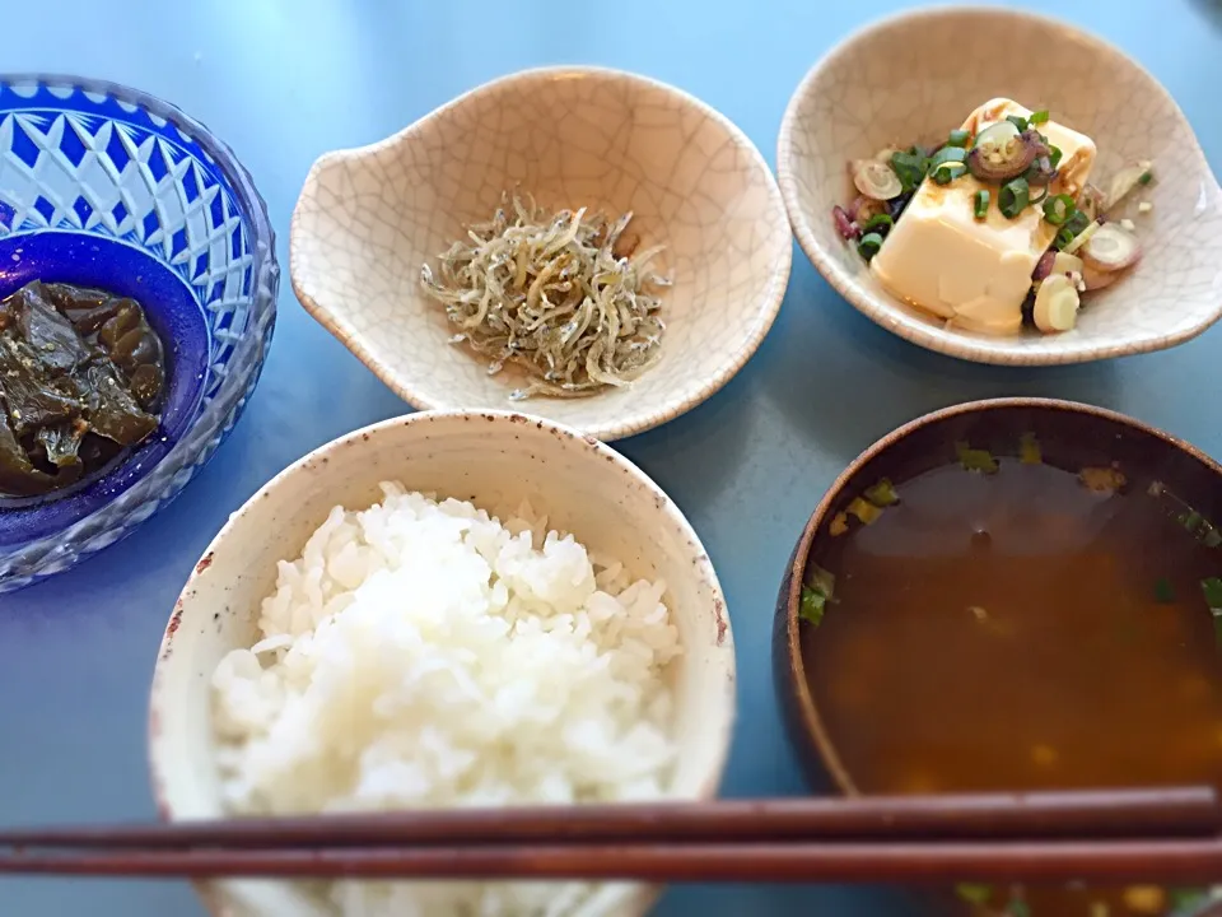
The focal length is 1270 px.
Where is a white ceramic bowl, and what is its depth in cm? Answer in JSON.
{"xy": [560, 171], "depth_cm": 33.7}
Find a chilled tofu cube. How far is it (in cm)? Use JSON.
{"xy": [973, 246], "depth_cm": 30.5}
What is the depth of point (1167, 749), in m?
0.241
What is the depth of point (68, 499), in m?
0.278
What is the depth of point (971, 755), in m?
0.239
